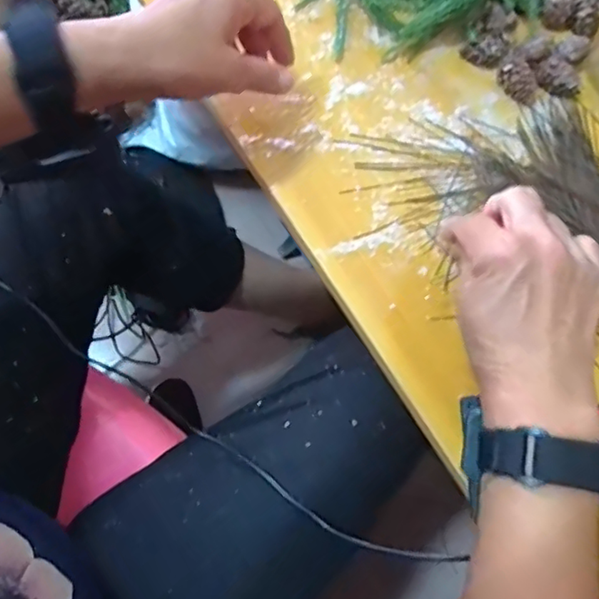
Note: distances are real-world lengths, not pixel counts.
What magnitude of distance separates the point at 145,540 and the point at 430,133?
37.0 centimetres

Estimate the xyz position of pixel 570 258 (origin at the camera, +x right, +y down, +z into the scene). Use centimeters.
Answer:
(13.9, -2.2, 30.5)

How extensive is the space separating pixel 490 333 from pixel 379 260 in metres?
0.117

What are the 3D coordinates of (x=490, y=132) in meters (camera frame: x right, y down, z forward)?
(0.144, -0.127, 0.436)

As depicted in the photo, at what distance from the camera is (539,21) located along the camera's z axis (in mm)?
462

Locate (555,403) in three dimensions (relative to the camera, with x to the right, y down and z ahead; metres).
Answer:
(0.122, 0.049, 0.287)

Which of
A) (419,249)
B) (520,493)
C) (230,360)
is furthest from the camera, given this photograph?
(230,360)

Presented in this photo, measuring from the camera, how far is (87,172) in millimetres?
316

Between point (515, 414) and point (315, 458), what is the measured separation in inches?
7.29

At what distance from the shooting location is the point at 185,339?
0.882m

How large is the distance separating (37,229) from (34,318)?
0.075 m

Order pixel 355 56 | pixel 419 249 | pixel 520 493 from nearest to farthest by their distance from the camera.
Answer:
pixel 520 493 → pixel 419 249 → pixel 355 56

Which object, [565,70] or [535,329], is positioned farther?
[565,70]

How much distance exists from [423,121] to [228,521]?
33.3 cm

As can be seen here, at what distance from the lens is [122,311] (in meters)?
0.860

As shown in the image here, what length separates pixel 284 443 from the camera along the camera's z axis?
44.4 centimetres

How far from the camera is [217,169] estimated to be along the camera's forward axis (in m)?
0.895

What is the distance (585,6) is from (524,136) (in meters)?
0.125

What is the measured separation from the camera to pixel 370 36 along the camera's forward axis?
1.486 feet

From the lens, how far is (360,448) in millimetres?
441

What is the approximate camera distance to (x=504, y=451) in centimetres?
28.4

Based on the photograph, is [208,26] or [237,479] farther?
[237,479]

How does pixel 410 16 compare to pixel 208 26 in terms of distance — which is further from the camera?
pixel 410 16
